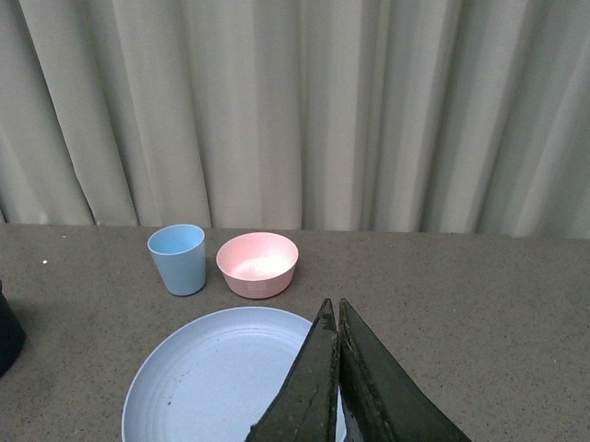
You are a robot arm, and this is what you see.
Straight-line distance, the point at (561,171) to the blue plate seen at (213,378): sixty-two centimetres.
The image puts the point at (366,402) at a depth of seven centimetres.
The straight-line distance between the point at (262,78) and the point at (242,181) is eighteen centimetres.
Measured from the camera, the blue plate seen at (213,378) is forty centimetres away.
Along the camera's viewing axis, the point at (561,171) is sixty centimetres out.
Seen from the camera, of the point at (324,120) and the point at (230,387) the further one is the point at (324,120).
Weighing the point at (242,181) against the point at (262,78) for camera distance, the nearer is the point at (262,78).
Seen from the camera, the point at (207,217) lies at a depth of sixty-nine centimetres.
